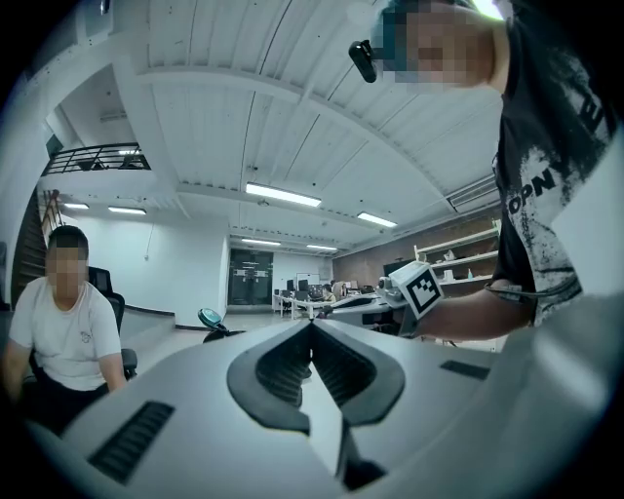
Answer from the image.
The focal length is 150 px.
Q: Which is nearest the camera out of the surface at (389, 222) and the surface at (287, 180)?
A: The surface at (287, 180).
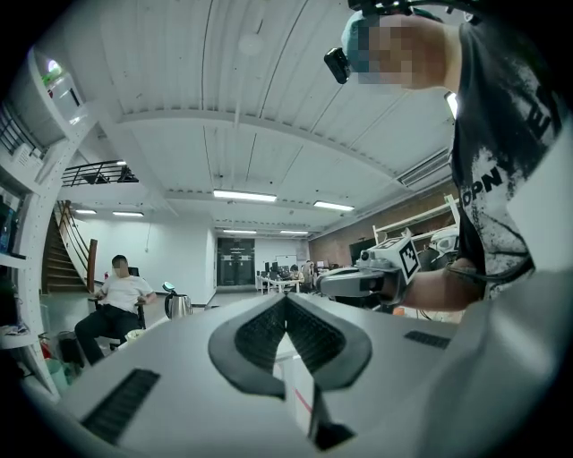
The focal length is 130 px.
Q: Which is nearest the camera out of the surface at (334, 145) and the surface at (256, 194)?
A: The surface at (334, 145).
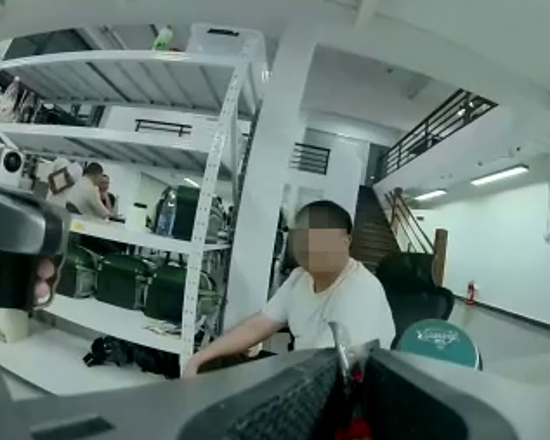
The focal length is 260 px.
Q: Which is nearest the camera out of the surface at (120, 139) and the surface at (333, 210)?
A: The surface at (333, 210).
